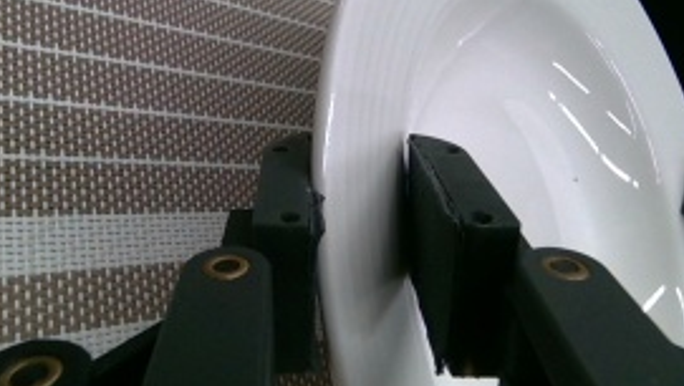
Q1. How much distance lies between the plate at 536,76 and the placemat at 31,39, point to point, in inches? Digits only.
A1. 6

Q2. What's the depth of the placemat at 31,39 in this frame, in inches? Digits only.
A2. 4

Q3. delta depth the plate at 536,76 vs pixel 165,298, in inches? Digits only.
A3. 3

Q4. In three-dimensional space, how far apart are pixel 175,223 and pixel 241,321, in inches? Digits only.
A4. 3

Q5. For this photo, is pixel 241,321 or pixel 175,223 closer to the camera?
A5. pixel 241,321

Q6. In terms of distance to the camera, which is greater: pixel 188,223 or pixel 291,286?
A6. pixel 188,223

